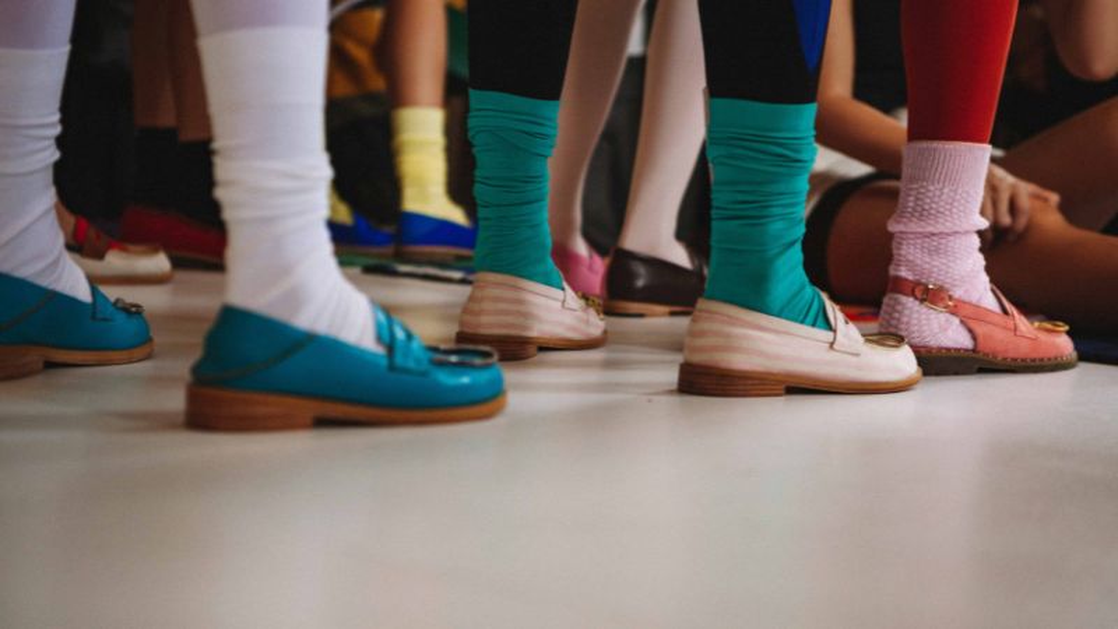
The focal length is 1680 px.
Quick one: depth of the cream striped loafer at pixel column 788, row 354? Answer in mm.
Roughly 1567 millimetres.
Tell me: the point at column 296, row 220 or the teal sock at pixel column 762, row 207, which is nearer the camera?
That's the point at column 296, row 220.
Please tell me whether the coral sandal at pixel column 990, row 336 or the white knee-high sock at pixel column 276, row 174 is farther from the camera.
The coral sandal is the more distant one.
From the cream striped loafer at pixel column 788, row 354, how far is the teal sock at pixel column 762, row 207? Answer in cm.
I'd say 14.1 centimetres.
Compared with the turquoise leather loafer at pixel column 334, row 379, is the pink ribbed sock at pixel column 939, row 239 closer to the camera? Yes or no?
No.
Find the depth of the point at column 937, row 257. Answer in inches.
Somewhere near 68.4 inches.
